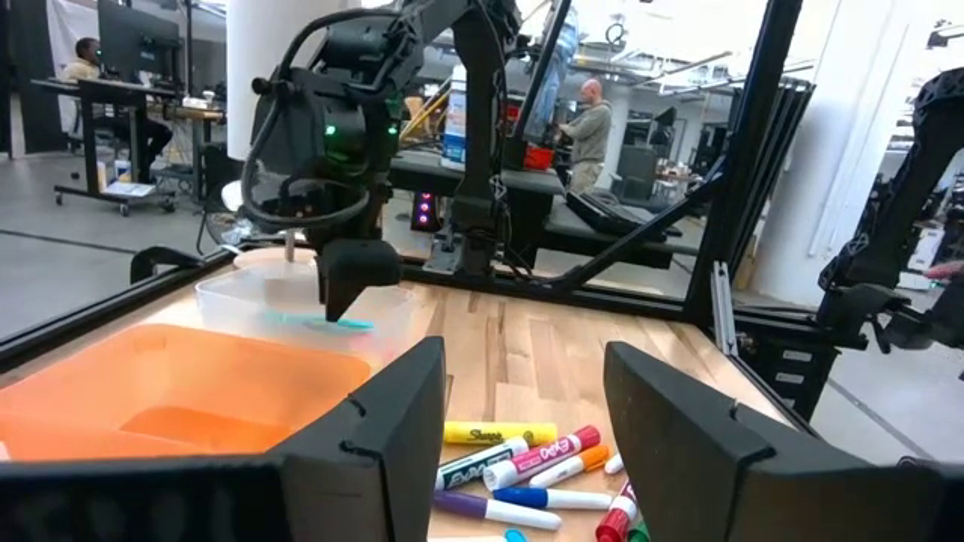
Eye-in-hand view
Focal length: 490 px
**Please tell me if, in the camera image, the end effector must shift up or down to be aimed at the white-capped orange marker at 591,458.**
down

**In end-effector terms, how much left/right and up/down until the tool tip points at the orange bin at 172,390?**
left by 263 mm; down by 164 mm

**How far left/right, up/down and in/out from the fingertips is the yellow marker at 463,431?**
left by 29 mm; down by 185 mm; forward by 215 mm

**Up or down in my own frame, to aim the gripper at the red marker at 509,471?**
down

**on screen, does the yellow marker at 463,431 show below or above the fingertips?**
below

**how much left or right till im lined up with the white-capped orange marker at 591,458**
right by 69 mm

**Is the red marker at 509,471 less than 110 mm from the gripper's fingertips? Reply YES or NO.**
NO

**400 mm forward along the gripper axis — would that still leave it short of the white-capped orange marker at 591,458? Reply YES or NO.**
NO

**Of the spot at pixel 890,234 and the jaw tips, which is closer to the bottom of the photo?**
the jaw tips

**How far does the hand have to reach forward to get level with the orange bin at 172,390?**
235 mm

